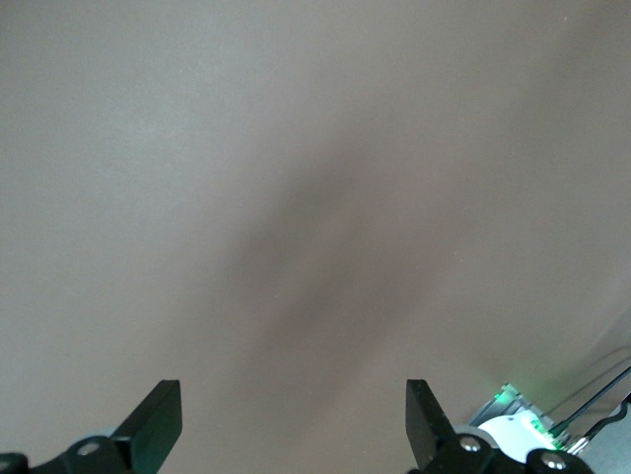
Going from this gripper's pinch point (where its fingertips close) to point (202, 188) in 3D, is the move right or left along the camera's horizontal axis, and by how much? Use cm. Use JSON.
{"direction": "left", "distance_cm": 12.4}

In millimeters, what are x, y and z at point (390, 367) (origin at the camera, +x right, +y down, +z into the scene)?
(108, 188, 568)

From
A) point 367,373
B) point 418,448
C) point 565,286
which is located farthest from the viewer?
point 565,286

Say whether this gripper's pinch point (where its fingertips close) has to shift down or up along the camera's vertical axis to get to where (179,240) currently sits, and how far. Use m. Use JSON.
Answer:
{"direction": "up", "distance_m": 0.063}

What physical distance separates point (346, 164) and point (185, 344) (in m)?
0.305

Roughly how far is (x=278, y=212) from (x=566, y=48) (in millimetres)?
446

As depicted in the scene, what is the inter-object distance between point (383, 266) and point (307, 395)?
214mm

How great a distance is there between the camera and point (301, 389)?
0.540m

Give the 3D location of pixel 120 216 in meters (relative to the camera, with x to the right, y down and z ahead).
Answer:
(-0.224, -0.028, 0.430)

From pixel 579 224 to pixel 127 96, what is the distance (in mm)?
647

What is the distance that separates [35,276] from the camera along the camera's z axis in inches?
16.69

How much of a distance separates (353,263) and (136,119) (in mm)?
309

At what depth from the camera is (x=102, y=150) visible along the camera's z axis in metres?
0.410

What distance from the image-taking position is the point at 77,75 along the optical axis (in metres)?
0.388

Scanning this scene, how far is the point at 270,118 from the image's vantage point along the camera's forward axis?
1.454 feet

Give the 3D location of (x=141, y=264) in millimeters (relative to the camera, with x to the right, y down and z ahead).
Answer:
(-208, 27, 448)

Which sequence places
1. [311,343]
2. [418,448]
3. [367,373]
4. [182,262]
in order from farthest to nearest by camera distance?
1. [367,373]
2. [311,343]
3. [182,262]
4. [418,448]

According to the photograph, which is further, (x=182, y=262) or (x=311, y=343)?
(x=311, y=343)

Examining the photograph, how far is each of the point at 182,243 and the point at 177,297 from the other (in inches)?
2.72

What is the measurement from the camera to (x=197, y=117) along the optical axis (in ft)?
1.393

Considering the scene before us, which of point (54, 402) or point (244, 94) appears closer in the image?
point (244, 94)

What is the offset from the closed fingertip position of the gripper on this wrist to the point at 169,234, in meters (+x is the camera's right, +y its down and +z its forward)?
(-0.165, -0.070, 0.283)

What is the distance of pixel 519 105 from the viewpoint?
514 mm

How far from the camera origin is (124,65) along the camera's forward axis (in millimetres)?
396

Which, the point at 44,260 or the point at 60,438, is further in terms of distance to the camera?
the point at 60,438

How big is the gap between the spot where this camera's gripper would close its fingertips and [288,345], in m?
0.365

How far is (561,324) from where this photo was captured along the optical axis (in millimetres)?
628
